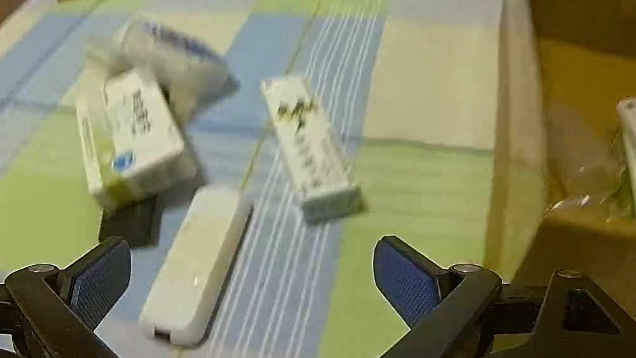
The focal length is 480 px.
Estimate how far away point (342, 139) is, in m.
0.35
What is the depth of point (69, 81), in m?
0.47
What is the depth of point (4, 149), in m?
0.41
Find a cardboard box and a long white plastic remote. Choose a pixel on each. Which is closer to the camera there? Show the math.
Cardboard box: pixel (629, 14), depth ≈ 33.5 cm
Long white plastic remote: pixel (183, 295), depth ≈ 26.1 cm
Compare the depths: 26.1 < 33.5
Answer: long white plastic remote
